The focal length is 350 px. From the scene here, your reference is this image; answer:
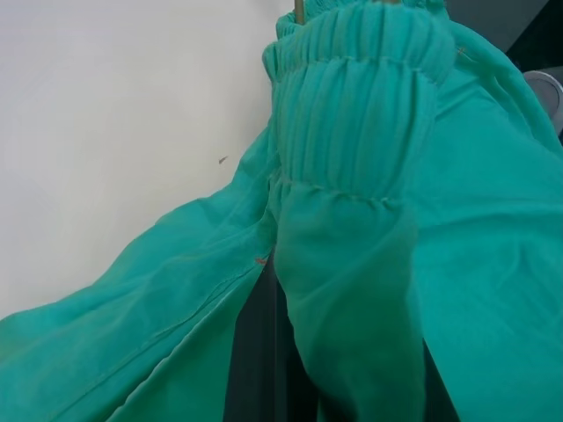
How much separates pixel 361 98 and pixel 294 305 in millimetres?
40

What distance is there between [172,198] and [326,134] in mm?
148

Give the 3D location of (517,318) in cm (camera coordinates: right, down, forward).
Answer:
(6.9, 3.1, 10.0)

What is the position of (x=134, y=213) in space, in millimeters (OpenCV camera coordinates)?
(-82, 0, 192)

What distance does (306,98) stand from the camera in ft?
0.216

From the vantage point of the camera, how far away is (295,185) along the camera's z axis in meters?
0.066

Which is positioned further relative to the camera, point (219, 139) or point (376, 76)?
point (219, 139)

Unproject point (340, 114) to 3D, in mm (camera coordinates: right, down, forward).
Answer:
(11, -18, 62)

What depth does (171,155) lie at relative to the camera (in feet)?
0.692

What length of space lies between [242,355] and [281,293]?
0.013 meters

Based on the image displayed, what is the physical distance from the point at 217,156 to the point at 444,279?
14.7 centimetres

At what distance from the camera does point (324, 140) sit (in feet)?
0.208

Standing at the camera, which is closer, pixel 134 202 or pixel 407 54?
pixel 407 54

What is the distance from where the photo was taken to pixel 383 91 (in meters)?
0.061

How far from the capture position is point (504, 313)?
101mm

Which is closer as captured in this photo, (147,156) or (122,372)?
(122,372)

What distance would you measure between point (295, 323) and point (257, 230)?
0.051 meters

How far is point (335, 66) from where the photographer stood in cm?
6.3

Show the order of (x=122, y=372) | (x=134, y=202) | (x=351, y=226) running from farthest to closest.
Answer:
(x=134, y=202)
(x=122, y=372)
(x=351, y=226)

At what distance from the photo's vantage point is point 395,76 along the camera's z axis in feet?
0.202

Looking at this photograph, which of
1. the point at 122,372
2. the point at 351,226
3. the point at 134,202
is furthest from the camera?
the point at 134,202

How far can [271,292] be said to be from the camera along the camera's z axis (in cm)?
6.6

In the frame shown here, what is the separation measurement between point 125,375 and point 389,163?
9.2 centimetres
